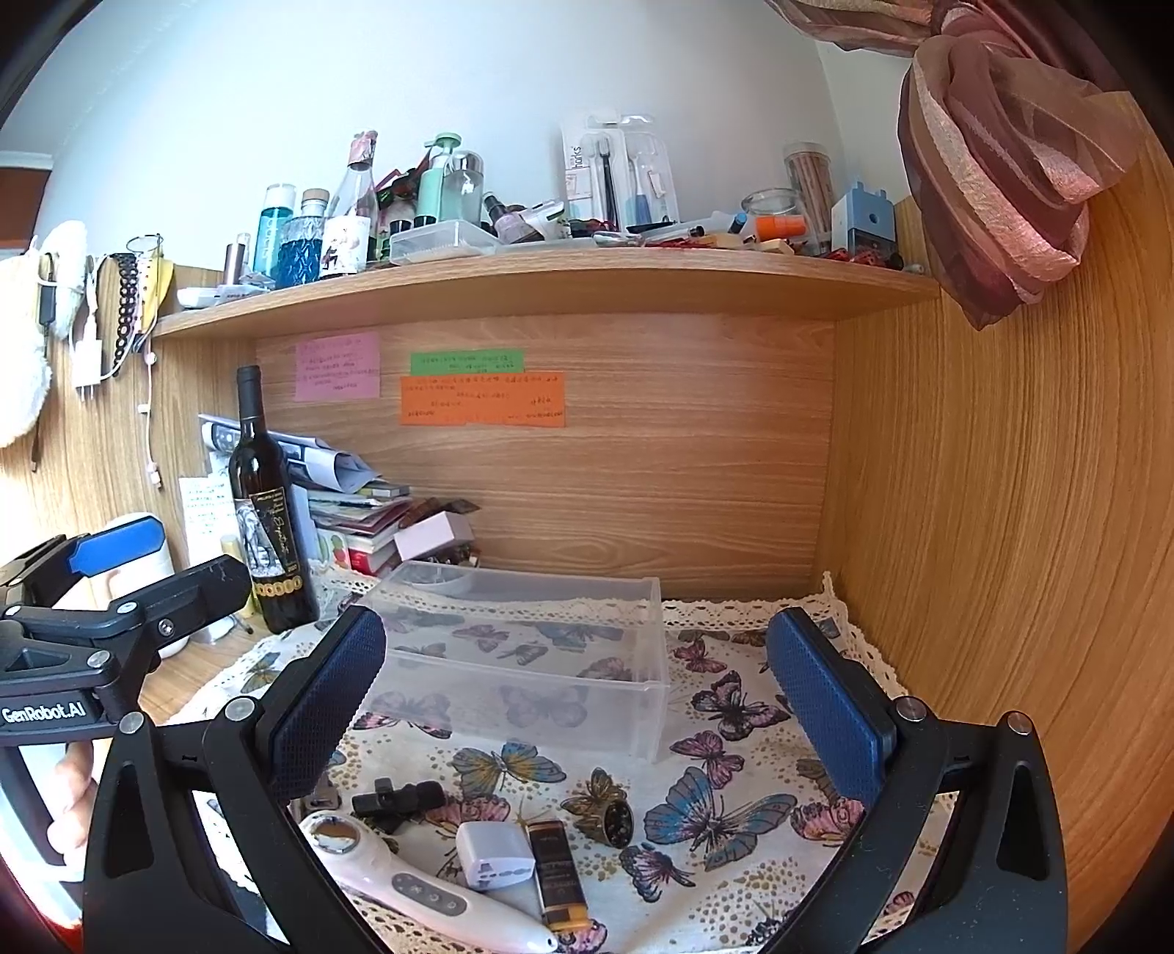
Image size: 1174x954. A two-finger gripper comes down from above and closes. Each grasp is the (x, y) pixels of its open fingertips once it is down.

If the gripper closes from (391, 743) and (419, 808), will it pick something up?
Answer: No

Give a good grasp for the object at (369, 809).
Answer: [[376, 773], [420, 836]]

